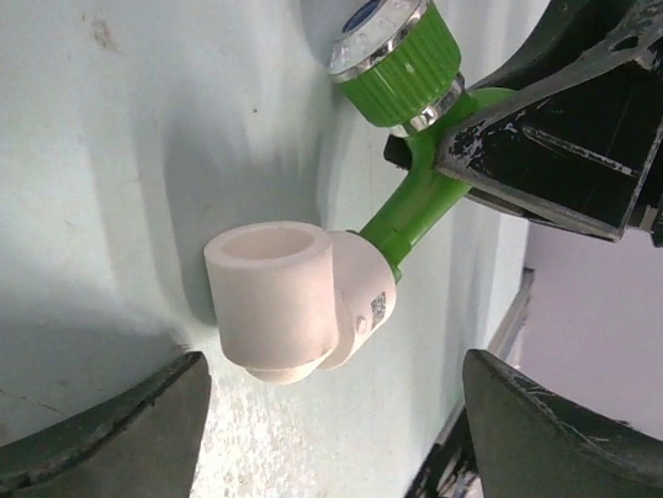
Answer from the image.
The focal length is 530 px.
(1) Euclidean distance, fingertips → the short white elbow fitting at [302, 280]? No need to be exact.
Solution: 0.03 metres
